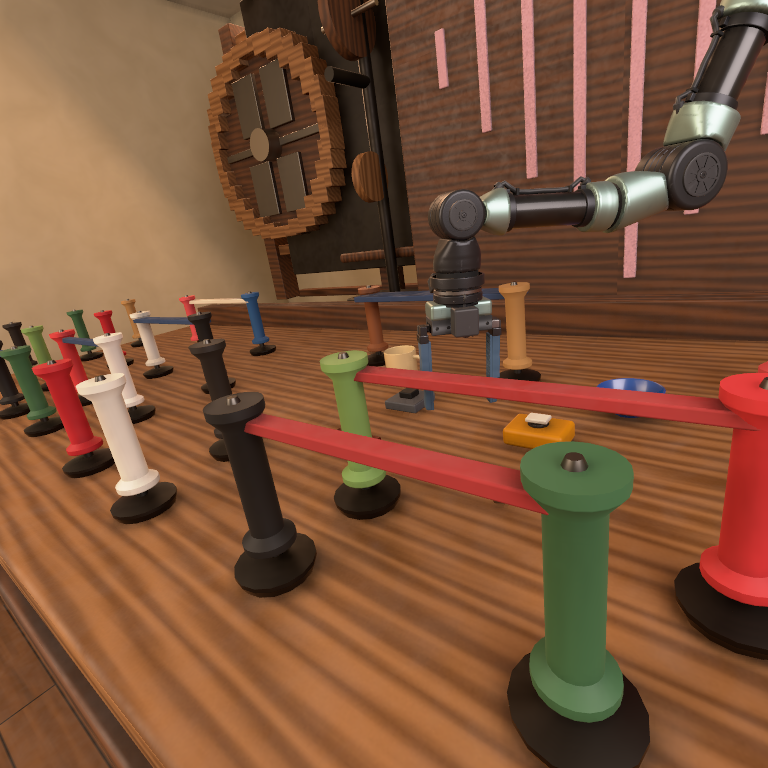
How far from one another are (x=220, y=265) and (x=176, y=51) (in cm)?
174.6

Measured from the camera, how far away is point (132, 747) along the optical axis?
470 mm

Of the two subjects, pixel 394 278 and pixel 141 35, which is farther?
pixel 141 35

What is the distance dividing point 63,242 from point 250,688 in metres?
3.819

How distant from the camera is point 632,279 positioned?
1622 mm

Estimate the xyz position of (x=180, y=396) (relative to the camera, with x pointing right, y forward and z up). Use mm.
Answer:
(-651, 1433, -40)

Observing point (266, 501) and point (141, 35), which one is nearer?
point (266, 501)

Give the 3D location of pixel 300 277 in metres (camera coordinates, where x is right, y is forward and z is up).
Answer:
(-0.874, 4.685, 1.114)

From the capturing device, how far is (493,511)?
0.659 meters

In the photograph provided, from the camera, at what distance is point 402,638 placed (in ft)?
1.569

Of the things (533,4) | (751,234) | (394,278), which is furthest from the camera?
(394,278)

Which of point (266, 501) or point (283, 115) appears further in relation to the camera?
point (283, 115)

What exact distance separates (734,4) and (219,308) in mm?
2543

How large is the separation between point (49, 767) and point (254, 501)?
4.516 feet

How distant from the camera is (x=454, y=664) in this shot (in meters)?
0.442

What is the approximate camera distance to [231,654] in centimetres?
48.9

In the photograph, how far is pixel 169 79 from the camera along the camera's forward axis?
3732 mm

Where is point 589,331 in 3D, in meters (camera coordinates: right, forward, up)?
(0.651, 1.418, 0.166)

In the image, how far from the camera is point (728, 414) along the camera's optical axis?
1.236 feet

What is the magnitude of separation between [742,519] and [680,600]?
0.114 m

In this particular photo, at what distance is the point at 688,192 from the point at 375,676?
659mm

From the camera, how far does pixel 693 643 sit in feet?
1.404

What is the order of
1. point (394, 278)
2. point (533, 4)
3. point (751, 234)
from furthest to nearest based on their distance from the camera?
1. point (394, 278)
2. point (533, 4)
3. point (751, 234)
